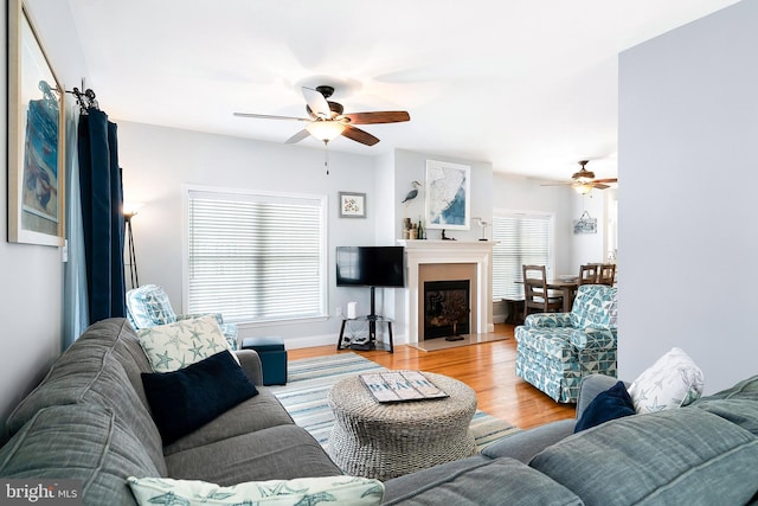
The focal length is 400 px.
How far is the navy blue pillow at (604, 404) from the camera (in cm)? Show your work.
Edges: (573, 431), (635, 411)
Physical span ≈ 22.1 cm
Span in the image = √((635 - 573)² + (431 - 411)²) = 65 px
Distance from the camera = focal length · physical span / span in the image = 400 · 22.1 / 65 = 136.0 cm
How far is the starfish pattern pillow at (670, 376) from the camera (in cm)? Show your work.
Edges: (635, 410), (698, 366)
Physical span ≈ 25.6 cm
Span in the image = √((698 - 635)² + (410 - 366)²) = 77 px
Distance from the camera = focal length · physical span / span in the image = 400 · 25.6 / 77 = 133.0 cm
